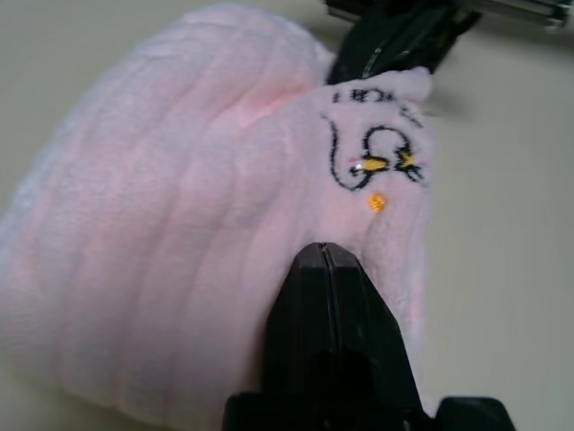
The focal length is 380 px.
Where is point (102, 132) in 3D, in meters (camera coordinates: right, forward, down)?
(-0.046, 0.093, -0.020)

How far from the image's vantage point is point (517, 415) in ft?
0.381

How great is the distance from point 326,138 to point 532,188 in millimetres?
110

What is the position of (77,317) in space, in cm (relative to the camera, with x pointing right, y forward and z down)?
(-4.7, 8.4, 2.3)

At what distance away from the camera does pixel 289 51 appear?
13.9cm

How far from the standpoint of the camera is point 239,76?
0.123 metres

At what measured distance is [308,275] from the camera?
94mm

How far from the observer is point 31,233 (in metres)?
0.085

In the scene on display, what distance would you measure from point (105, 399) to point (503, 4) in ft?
0.702

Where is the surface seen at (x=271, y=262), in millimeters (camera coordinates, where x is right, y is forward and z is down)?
(-4, 99, 12)

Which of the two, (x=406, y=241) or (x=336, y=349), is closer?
(x=336, y=349)

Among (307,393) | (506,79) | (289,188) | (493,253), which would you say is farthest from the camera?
(506,79)

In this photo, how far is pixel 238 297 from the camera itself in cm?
9.2

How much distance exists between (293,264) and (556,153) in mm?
168

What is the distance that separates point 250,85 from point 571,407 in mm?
145

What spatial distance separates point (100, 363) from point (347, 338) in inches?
2.21

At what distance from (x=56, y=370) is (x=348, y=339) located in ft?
0.222

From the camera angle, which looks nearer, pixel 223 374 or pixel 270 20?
pixel 223 374

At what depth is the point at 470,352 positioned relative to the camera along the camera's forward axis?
12.6 centimetres

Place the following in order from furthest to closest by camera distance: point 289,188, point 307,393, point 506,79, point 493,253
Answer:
point 506,79, point 493,253, point 289,188, point 307,393

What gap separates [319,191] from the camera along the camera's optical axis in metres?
0.121

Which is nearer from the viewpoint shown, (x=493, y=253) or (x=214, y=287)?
(x=214, y=287)

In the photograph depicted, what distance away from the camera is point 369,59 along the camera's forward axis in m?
0.169
